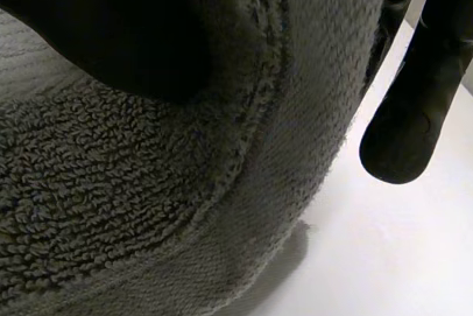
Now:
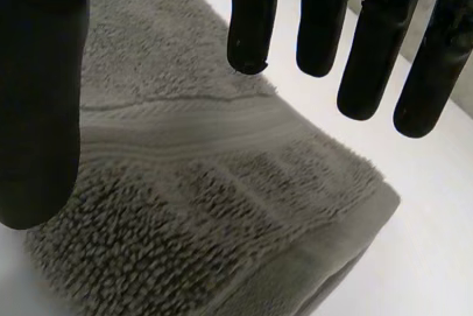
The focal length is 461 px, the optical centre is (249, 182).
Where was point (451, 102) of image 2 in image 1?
[460, 85]
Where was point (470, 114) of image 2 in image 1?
out of view
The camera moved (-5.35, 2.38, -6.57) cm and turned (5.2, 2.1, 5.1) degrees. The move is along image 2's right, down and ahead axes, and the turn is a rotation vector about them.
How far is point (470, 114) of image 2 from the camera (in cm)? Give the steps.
In image 1: out of view, so can't triangulate
Depth by eye: about 61.7 cm
